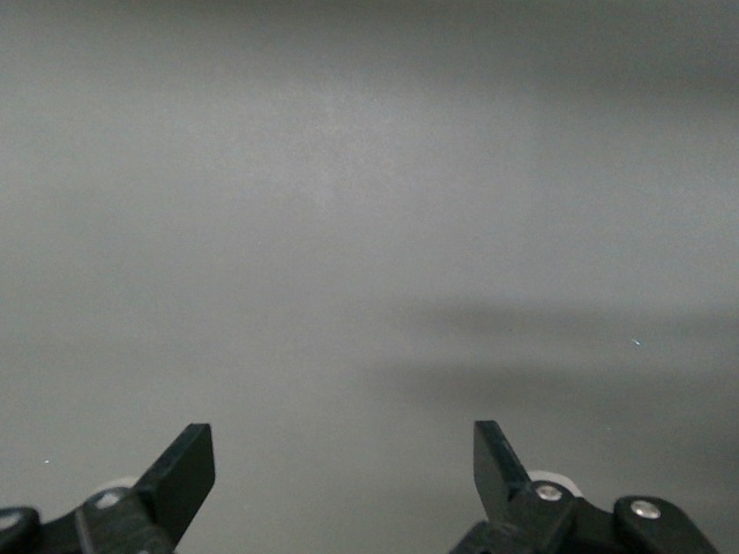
The surface at <98, 432> appears at a camera distance of 552 mm.
From where the picture was taken, the surface at <340, 456> is about 521 mm away.
The distance from the camera to the surface at <139, 253> comes out to 509 mm.
The difference in camera distance, the surface at <73, 432> minus the surface at <334, 225>, is 78 mm.
The distance from the camera to the surface at <333, 154> comes out to 467 mm.
